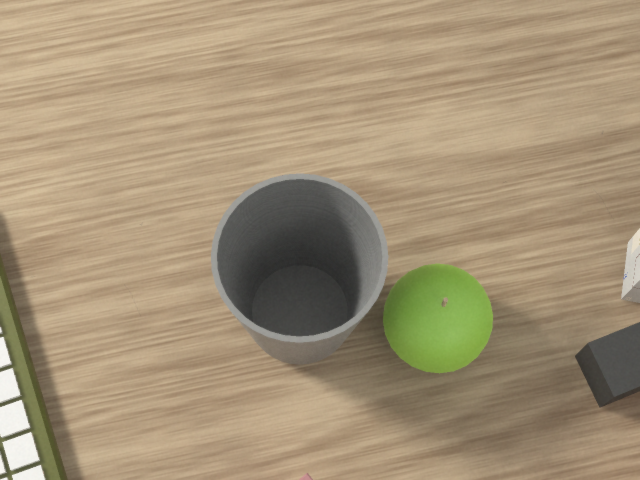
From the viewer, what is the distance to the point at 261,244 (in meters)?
0.644

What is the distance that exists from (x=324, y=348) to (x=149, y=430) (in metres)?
0.120

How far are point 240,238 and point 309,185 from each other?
0.159 ft

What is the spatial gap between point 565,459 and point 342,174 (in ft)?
0.694

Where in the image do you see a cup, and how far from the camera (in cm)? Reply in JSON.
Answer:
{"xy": [299, 264], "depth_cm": 68.6}

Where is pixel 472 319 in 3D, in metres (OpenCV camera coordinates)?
(0.082, 0.043, 0.629)

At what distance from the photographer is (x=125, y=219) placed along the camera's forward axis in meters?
0.699

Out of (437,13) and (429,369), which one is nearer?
(429,369)

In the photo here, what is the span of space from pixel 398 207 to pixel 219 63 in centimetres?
14.6

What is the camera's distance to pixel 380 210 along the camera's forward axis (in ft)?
2.307

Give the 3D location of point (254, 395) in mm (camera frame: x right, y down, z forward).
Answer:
(-37, 89, 666)

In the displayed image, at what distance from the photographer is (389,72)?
2.404 ft

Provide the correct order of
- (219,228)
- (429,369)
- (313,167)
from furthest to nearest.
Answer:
(313,167), (429,369), (219,228)

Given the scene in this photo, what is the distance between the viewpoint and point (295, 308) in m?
0.679

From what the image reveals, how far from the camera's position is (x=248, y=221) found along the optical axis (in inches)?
24.04

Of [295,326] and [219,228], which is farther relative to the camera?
[295,326]

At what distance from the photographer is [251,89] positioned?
72.7 centimetres

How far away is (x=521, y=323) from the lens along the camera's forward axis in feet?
2.238
